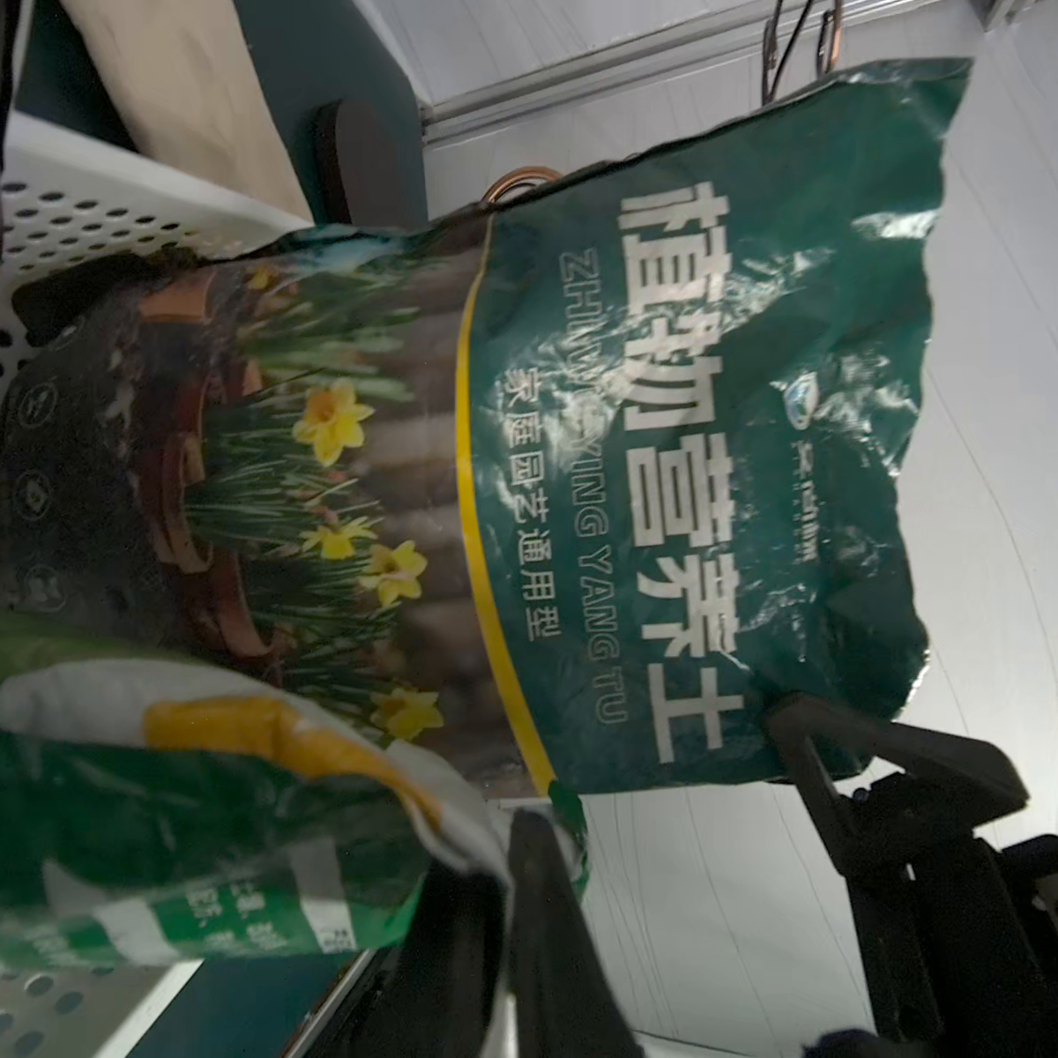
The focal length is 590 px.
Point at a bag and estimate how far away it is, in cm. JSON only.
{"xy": [483, 472], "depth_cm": 17.3}
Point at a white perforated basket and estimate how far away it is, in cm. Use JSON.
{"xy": [94, 200], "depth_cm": 18.6}
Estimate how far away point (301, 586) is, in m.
0.180
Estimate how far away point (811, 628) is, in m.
0.200
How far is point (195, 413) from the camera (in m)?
0.178
